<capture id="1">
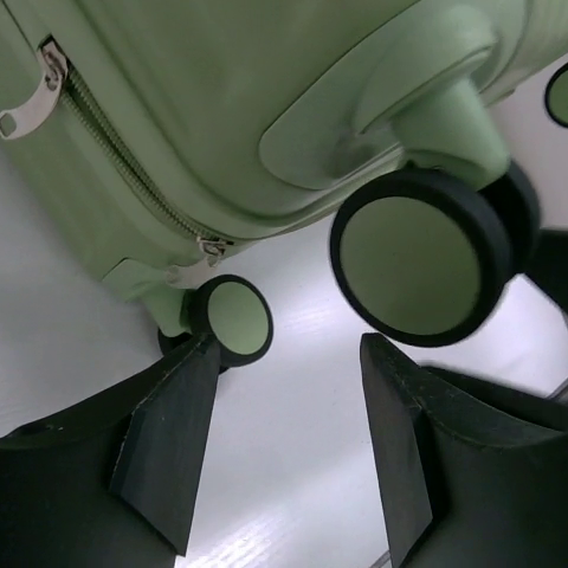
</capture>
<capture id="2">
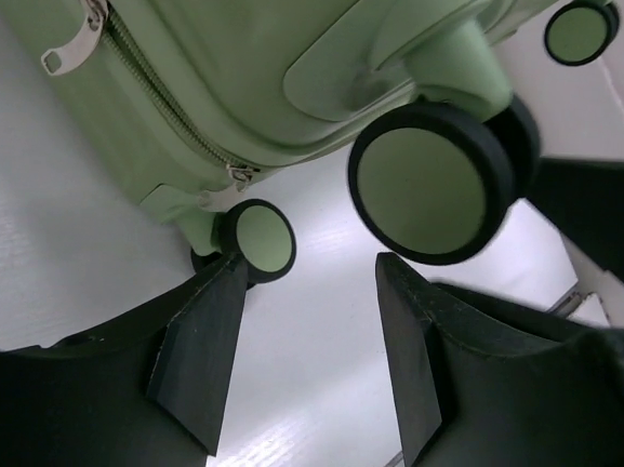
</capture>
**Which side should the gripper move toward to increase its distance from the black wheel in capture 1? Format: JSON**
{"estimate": "left"}

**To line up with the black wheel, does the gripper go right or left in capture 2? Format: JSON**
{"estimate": "right"}

